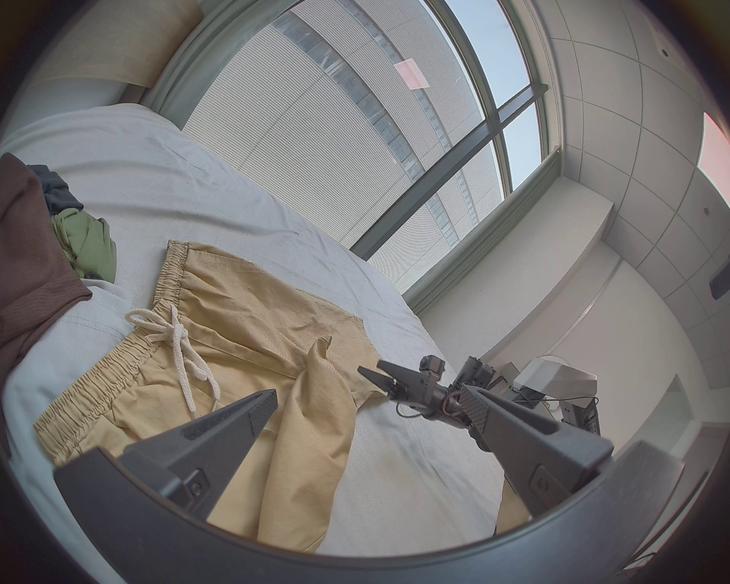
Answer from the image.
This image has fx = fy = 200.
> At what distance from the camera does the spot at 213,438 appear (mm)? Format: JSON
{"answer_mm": 42}
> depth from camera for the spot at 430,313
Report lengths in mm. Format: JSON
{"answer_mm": 2181}
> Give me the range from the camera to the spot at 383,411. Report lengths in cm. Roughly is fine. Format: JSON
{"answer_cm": 34}
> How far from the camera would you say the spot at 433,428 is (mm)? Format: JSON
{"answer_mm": 415}
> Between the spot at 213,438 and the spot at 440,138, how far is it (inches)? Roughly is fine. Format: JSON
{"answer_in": 69}
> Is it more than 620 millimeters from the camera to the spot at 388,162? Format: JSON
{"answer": true}
